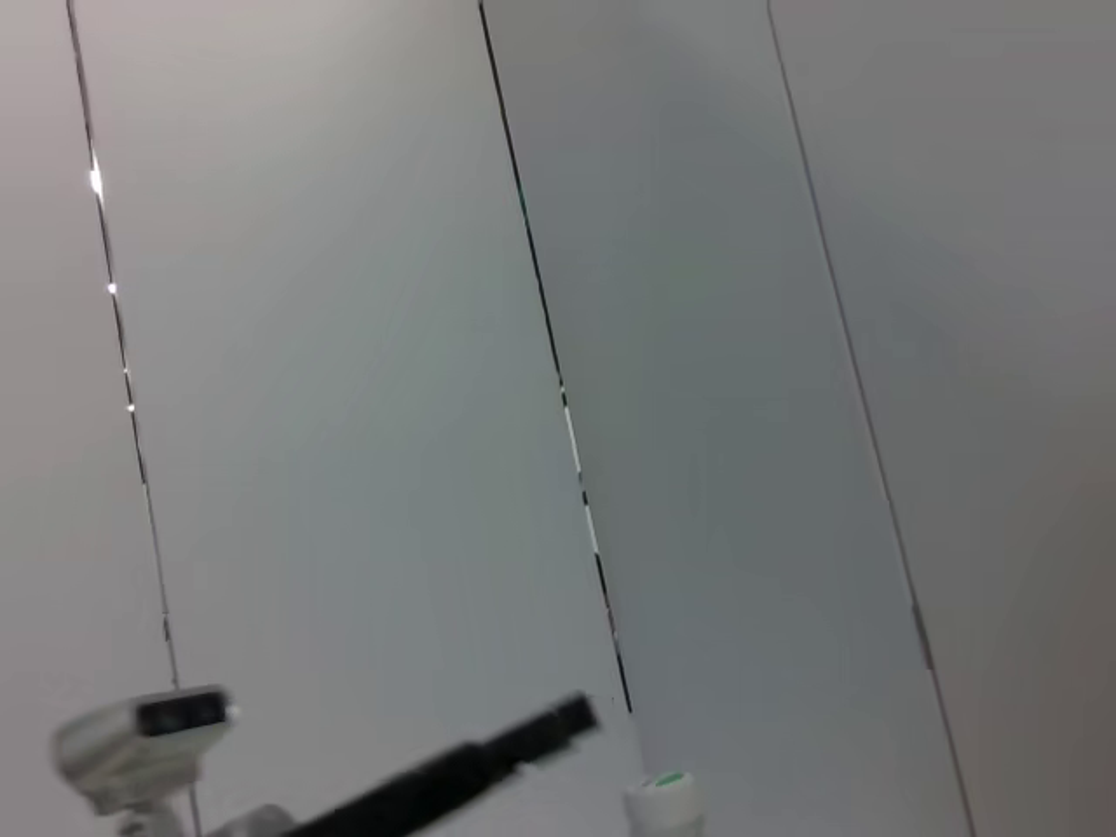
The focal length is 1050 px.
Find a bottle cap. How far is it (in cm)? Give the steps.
Position in the image: (661, 797)
Edges: (625, 804), (701, 804)
Apparent size = 701 - 625 = 76 px
Actual size ≈ 3.2 cm
Distance = focal length * actual size / apparent size = 1050 * 3.2 / 76 = 44.2 cm
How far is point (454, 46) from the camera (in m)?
1.09
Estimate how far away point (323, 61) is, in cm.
103.6
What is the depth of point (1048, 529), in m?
0.61
